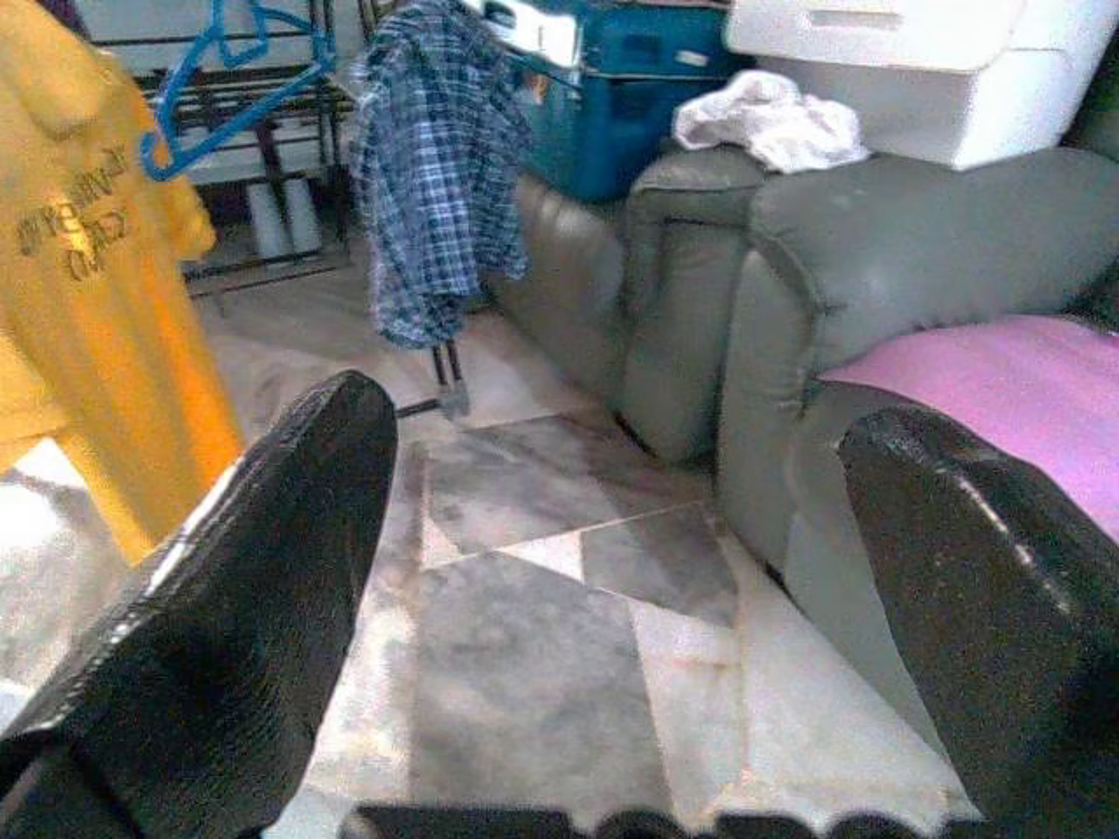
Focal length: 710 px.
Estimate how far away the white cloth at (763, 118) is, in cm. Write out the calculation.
True span ≈ 21.5 cm
Endpoints: (691, 100), (860, 144)
Span in the image = sqrt((860 - 691)^2 + (144 - 100)^2) = 175 px
Depth = focal length * true span / span in the image = 710 * 21.5 / 175 = 87.2 cm
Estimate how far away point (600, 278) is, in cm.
112.6
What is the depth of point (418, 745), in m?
0.853
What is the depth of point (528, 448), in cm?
129.7
